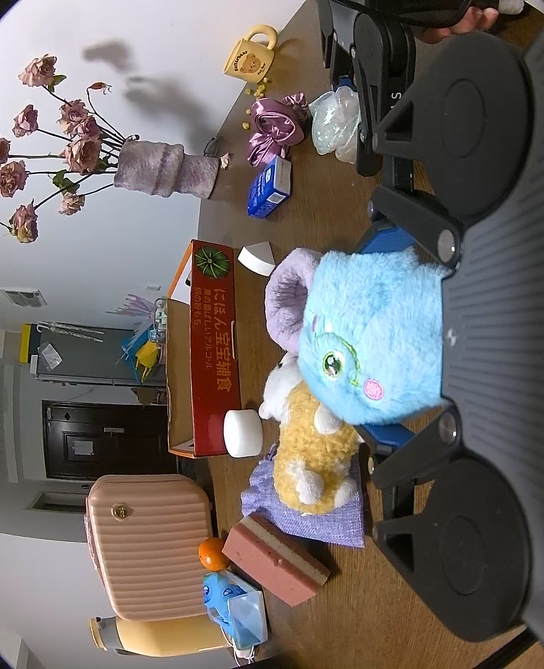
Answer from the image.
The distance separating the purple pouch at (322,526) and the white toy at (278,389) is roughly 0.118 m.
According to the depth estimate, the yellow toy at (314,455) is 0.191 m from the camera.
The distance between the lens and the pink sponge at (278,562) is 0.225 m.
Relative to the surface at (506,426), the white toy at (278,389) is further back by 0.206 m.
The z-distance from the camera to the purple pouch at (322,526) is 0.213 m.
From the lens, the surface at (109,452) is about 4.009 m away.
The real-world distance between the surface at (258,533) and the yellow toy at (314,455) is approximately 0.123 m.
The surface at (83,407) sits 3.978 m from the camera.
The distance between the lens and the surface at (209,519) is 0.509 m.
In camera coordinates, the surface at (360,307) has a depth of 0.126 m.
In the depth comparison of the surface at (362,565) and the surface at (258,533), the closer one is the surface at (362,565).
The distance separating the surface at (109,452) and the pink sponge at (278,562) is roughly 4.839 m.
